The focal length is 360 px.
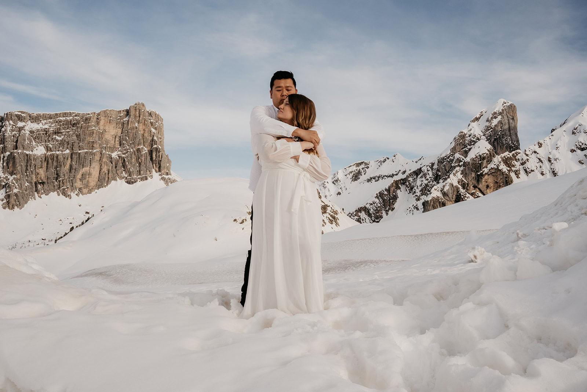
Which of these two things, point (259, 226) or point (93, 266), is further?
point (93, 266)

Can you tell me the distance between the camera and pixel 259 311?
2.96 meters

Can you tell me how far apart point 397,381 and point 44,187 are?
7965 centimetres

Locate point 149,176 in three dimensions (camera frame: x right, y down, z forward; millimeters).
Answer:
(-27652, -3795, 69688)

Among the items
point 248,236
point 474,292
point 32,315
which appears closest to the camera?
point 32,315

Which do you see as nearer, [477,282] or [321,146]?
[477,282]

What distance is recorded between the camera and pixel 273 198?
10.3 ft

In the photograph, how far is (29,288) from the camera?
244 centimetres

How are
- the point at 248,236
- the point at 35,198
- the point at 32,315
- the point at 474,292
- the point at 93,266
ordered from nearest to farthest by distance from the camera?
the point at 32,315 < the point at 474,292 < the point at 93,266 < the point at 248,236 < the point at 35,198

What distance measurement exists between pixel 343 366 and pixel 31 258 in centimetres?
357

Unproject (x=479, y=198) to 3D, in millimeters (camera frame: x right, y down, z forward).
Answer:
(9396, 130, 18359)

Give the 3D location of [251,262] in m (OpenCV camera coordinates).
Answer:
(-0.38, 0.59, 3.26)

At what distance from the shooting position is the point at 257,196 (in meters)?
3.20

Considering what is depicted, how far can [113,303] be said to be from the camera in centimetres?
264

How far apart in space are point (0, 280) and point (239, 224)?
1376cm

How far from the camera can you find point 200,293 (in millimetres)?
3637

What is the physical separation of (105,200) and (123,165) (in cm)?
872

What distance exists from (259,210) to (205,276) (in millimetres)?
7207

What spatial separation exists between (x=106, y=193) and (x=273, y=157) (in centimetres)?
7252

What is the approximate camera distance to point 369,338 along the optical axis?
80.4 inches

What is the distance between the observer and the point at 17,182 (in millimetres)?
64875

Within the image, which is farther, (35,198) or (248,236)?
(35,198)

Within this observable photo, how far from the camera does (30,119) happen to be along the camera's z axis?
7162 centimetres
